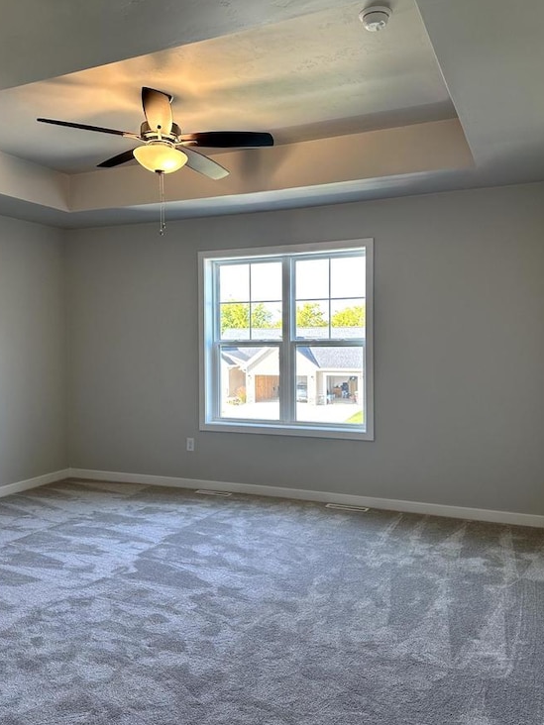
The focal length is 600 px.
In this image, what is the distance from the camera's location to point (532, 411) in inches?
172

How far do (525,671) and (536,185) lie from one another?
10.7 feet

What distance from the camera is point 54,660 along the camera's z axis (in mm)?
2592

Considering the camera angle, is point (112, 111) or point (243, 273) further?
point (243, 273)

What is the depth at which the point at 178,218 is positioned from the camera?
551cm

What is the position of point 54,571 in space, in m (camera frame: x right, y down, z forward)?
(-1.30, 1.24, 3.60)

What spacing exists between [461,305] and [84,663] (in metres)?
3.46

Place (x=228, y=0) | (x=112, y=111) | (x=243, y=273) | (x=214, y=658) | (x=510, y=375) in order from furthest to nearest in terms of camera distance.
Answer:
(x=243, y=273) → (x=510, y=375) → (x=112, y=111) → (x=214, y=658) → (x=228, y=0)

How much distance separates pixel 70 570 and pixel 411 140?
11.6 feet

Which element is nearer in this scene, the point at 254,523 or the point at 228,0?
the point at 228,0

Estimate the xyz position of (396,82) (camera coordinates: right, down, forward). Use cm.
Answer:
(70, -156, 330)

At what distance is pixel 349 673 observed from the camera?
97.1 inches

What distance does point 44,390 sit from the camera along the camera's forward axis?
233 inches

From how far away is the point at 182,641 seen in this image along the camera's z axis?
2.74m

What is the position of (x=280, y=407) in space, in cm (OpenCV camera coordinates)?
(8, 40, 534)

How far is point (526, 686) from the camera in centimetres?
237

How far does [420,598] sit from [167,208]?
3.60 meters

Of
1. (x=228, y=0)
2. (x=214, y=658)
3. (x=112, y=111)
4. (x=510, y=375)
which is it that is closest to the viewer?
(x=228, y=0)

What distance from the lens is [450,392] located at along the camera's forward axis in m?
4.62

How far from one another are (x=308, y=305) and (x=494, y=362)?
163 cm

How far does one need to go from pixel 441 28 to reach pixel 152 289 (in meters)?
4.03

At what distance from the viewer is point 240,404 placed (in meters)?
5.59

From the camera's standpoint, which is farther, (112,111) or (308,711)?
(112,111)
